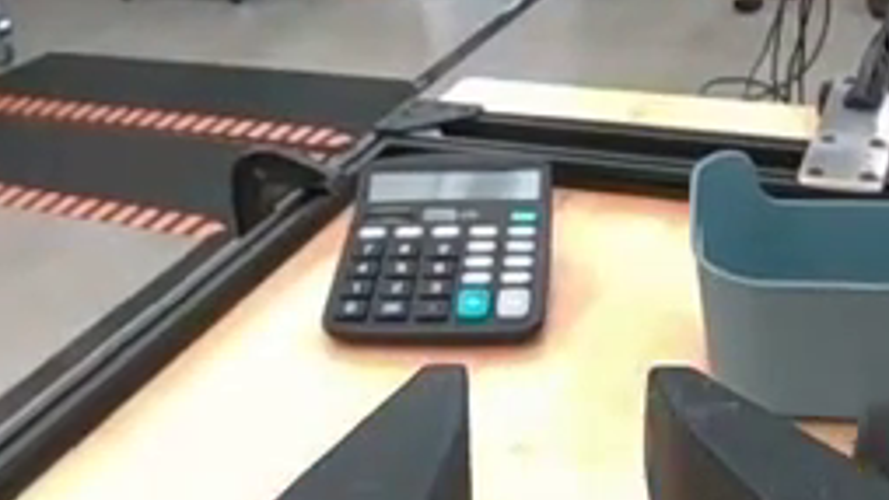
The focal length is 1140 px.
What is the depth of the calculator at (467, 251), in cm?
64.6
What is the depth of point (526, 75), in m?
3.561
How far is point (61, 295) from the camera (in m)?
2.480
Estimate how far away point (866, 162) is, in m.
0.697
